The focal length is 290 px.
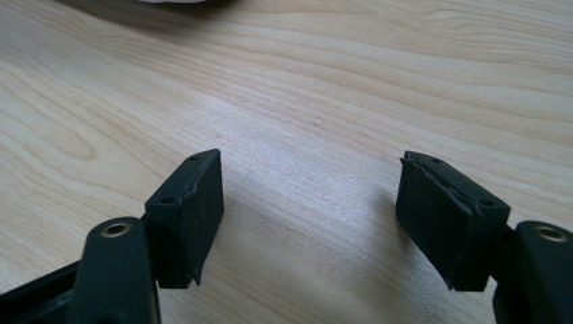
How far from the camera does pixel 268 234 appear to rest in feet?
0.334

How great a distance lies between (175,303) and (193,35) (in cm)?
12.6

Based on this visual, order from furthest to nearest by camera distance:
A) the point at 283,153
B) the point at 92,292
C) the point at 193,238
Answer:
the point at 283,153
the point at 193,238
the point at 92,292

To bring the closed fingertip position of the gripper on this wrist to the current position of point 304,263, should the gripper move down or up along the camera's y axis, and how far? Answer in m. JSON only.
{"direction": "down", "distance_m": 0.027}

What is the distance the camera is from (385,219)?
104mm

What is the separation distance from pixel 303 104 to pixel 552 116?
0.108 metres

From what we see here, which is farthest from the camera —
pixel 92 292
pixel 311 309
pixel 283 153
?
pixel 283 153

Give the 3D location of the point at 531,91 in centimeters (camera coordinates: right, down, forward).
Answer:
(11.3, -3.2, 13.3)

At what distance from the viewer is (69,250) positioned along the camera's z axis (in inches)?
3.89

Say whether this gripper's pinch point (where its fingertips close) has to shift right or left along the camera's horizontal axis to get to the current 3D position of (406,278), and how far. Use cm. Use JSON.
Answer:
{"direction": "right", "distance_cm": 3.0}

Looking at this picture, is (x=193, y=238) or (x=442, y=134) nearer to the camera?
(x=193, y=238)

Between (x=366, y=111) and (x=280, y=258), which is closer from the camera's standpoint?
(x=280, y=258)

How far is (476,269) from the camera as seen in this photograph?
2.56 inches

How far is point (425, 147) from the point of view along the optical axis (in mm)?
119

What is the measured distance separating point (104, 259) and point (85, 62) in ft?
0.431

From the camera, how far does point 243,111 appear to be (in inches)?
5.02

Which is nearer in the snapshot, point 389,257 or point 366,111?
point 389,257

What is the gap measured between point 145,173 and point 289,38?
96mm

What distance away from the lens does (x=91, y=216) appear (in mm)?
105

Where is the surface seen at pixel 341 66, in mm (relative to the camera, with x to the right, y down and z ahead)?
(26, -45, 140)

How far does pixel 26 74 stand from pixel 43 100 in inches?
0.84

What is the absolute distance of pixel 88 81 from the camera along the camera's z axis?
136mm

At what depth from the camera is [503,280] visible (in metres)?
0.062

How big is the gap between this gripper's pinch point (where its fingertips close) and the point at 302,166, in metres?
0.006

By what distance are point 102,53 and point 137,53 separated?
0.058 feet

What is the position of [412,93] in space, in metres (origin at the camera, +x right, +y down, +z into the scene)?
(0.057, -0.031, 0.132)

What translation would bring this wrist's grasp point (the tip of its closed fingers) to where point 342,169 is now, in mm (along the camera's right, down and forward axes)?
(13, -4, 2)
